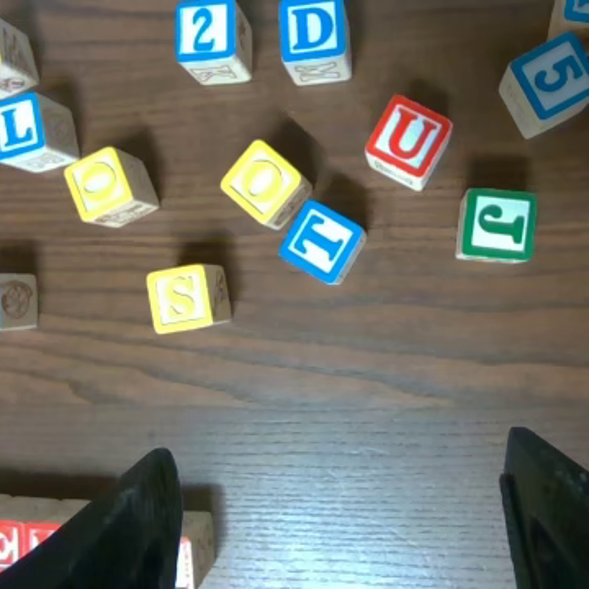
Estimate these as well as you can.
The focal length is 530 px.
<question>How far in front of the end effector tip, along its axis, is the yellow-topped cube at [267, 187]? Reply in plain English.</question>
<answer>17.4 cm.</answer>
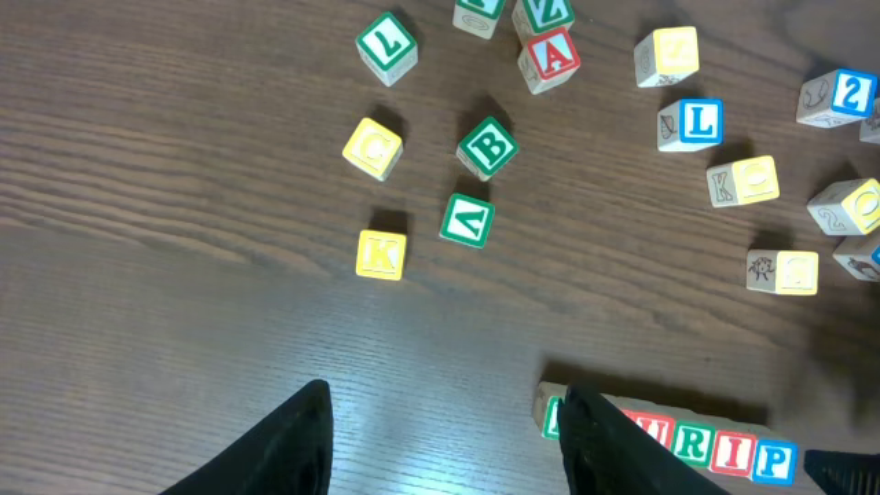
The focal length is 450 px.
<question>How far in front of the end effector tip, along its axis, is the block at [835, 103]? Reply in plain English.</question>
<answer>24.8 cm.</answer>
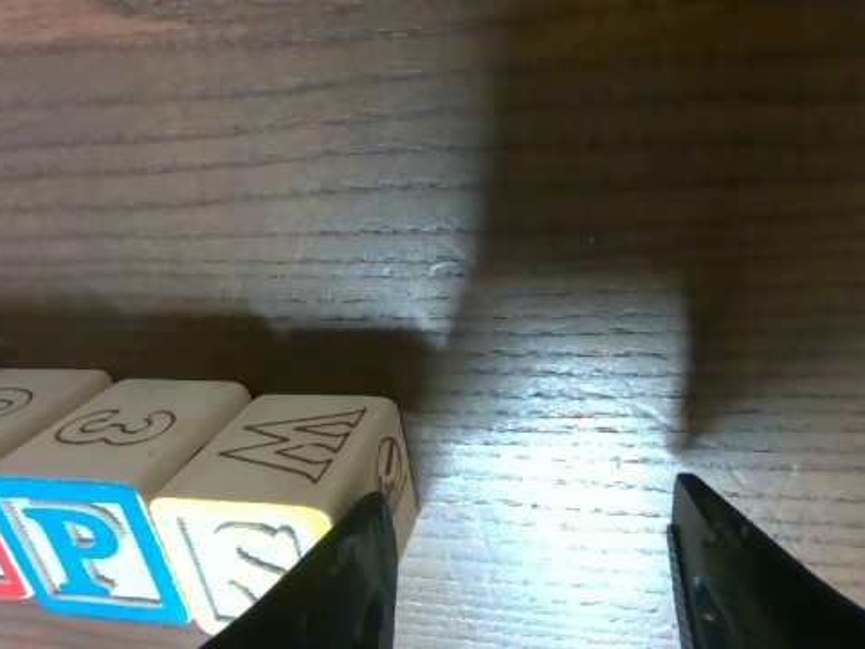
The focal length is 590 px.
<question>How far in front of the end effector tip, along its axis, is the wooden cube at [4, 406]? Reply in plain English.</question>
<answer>1.6 cm.</answer>
